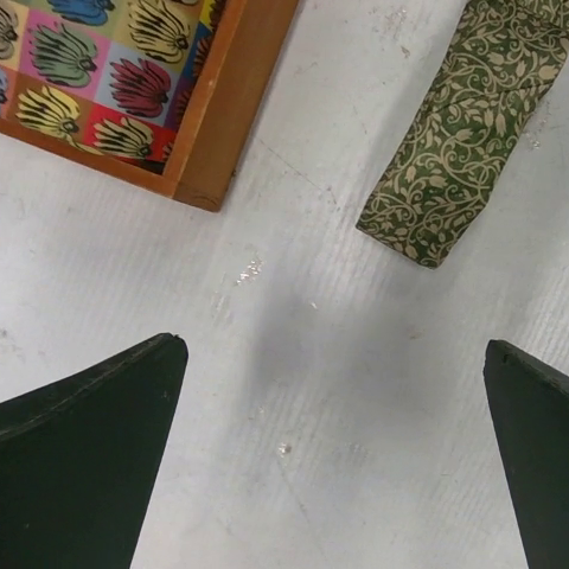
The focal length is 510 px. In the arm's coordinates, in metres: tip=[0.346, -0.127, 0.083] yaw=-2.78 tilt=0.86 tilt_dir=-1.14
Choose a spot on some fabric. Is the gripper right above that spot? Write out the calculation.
Fabric: pixel (510, 42)
Spot straight below the gripper: (353, 324)
Error right in the picture ≈ 0.060 m
Error up in the picture ≈ 0.110 m
Picture right, in the arm's axes = (cos(yaw), sin(yaw)) = (cos(-2.78), sin(-2.78)) = (-0.935, -0.354)
Picture up, in the arm's axes = (-sin(yaw), cos(yaw)) = (0.354, -0.935)
Move = error right × picture right + error up × picture up = 0.060 × (-0.935, -0.354) + 0.110 × (0.354, -0.935) = (-0.017, -0.124) m
New position = tip + move = (0.346, -0.127) + (-0.017, -0.124) = (0.329, -0.251) m
Length of the move = √((-0.017)² + (-0.124)²) = 0.125 m
Lined up (within 0.02 m)? 0.125 ≥ 0.02, so no
